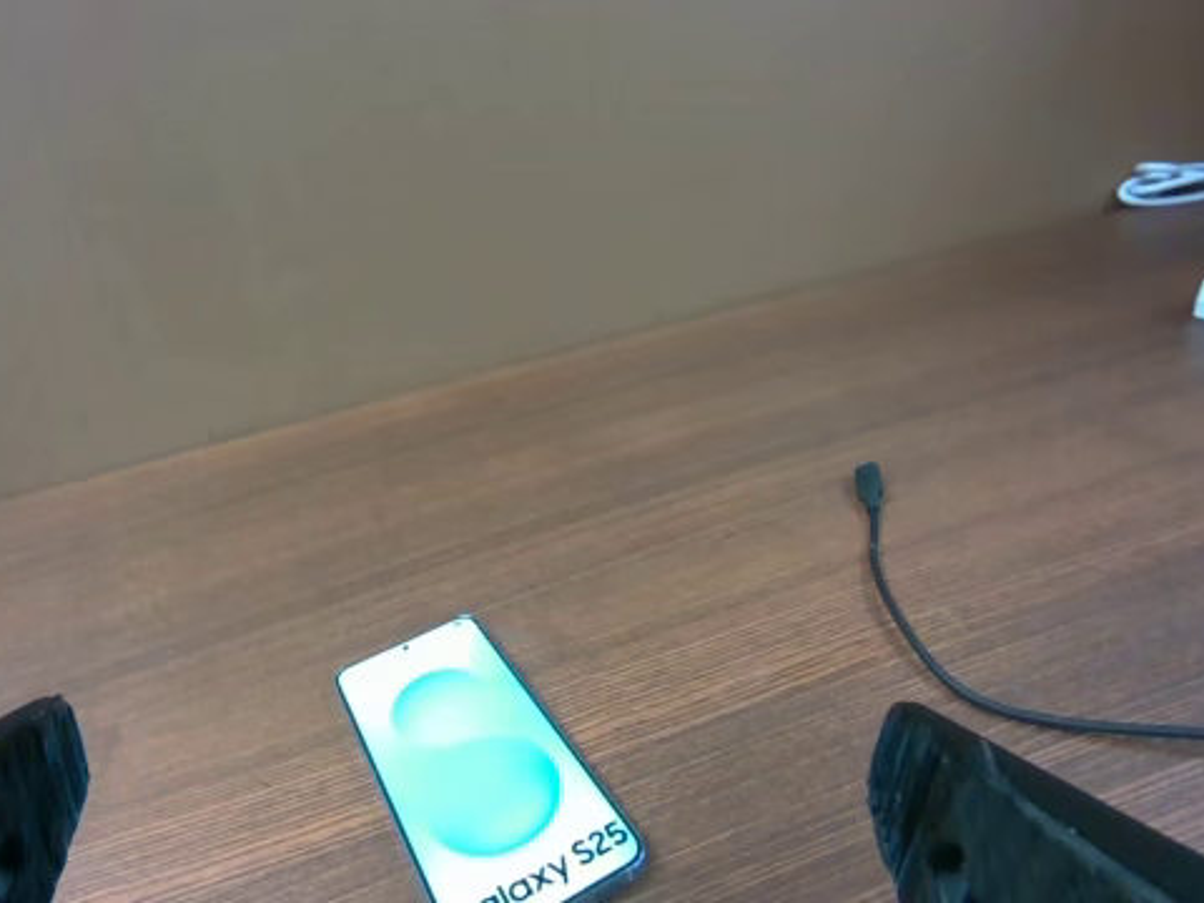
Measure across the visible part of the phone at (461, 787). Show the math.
Actual size ≈ 6.7 cm
Edges: (395, 818), (565, 741)
Apparent size = √((565 − 395)² + (818 − 741)²) = 187 px
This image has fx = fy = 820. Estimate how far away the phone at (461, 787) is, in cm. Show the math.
Depth = focal length × actual size / apparent size = 820 × 6.7 / 187 = 29.4 cm
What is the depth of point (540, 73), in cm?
56.7
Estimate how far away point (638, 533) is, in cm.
42.7
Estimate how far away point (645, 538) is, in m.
0.423
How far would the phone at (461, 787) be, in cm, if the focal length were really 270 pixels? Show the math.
Depth = focal length × actual size / apparent size = 270 × 6.7 / 187 = 9.7 cm
